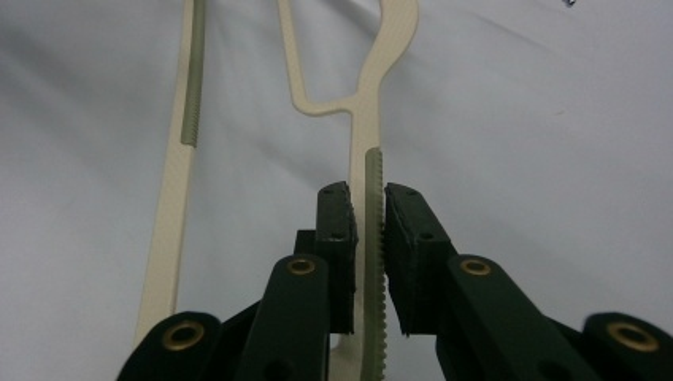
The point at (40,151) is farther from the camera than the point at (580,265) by 2.5 centimeters.
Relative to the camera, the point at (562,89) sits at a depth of 20.1 centimeters.
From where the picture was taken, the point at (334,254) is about 7.6 centimeters away.
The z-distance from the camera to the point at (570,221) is 16.8 centimeters.
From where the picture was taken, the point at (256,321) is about 5.5 centimeters away.
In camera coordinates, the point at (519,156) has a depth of 18.3 centimeters.
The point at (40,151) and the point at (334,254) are 19.5 centimeters apart.
